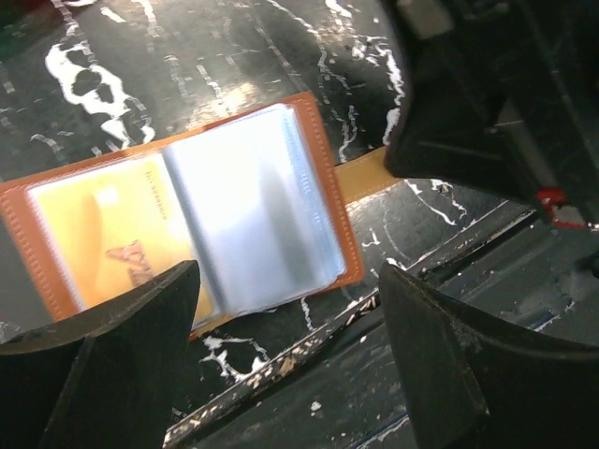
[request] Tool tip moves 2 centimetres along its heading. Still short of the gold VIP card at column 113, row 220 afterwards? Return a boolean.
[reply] true
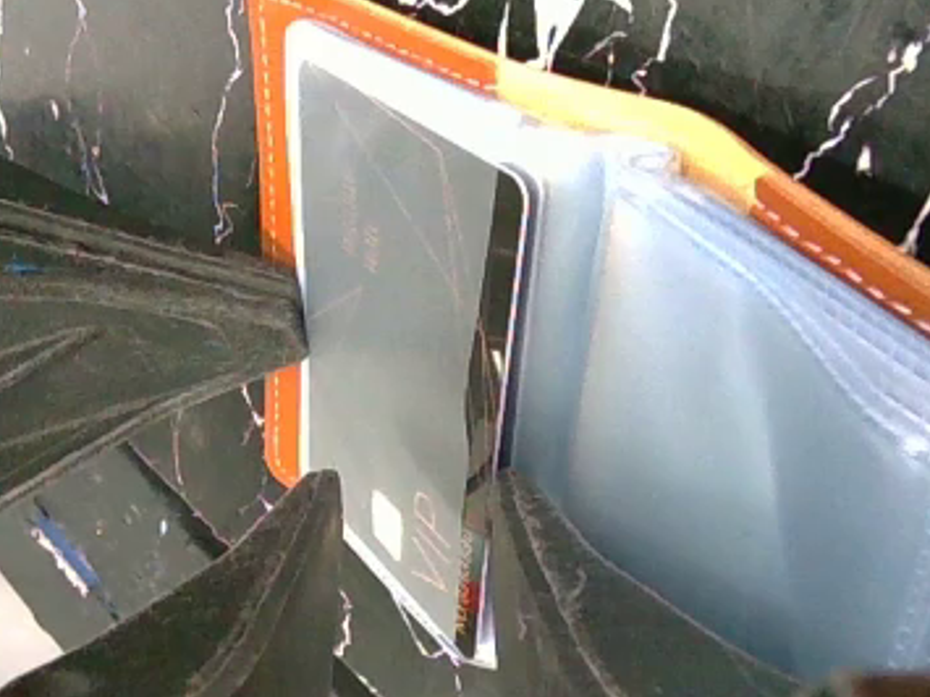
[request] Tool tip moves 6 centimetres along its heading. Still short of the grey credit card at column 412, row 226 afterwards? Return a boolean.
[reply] false
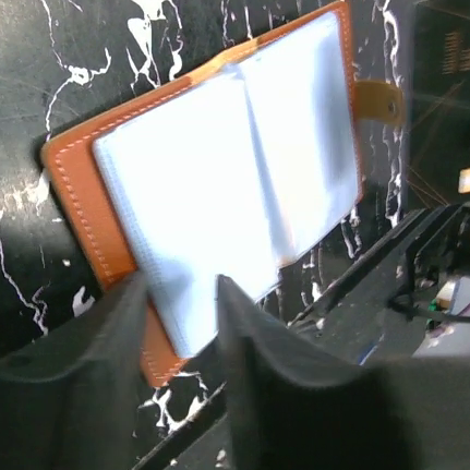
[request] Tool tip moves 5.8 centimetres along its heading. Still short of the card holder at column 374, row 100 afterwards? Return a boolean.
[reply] true
